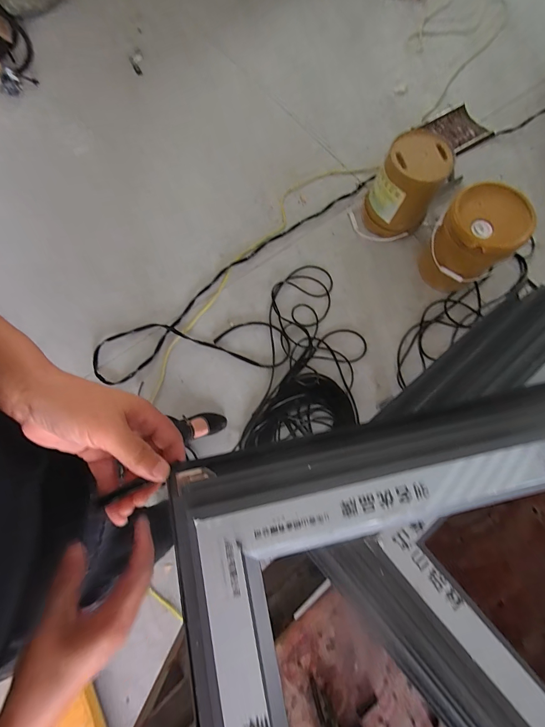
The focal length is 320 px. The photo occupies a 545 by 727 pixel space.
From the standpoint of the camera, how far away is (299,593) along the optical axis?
21.42 inches

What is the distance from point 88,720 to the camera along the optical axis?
1.013m

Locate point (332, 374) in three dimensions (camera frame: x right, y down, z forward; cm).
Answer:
(26.0, 5.0, 138.3)

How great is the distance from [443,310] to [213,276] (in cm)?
108.8

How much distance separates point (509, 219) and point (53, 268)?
7.107 feet

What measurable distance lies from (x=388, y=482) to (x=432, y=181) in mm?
1427

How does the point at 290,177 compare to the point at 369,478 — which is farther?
the point at 290,177

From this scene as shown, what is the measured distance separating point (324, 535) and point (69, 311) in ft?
6.170

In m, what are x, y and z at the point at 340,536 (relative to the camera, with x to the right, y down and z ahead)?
(0.044, 0.112, 0.205)

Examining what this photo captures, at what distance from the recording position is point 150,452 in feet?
0.853

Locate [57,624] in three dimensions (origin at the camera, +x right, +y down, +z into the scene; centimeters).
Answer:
(-17.6, 21.3, 25.9)

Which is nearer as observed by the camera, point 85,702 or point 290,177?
point 85,702

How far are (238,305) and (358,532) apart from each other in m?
1.340

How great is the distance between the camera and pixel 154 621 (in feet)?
3.672

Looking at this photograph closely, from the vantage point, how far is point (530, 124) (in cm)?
168.6

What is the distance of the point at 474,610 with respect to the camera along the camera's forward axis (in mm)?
259

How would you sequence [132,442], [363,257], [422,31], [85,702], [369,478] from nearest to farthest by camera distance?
[369,478] < [132,442] < [85,702] < [363,257] < [422,31]

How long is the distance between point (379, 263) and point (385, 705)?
153.2 cm

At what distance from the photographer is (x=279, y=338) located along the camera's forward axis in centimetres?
144.7

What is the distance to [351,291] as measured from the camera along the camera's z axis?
5.002 ft

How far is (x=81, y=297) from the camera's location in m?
1.722

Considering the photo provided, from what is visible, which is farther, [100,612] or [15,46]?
[15,46]

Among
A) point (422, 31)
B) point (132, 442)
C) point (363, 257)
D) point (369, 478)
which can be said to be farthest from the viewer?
point (422, 31)
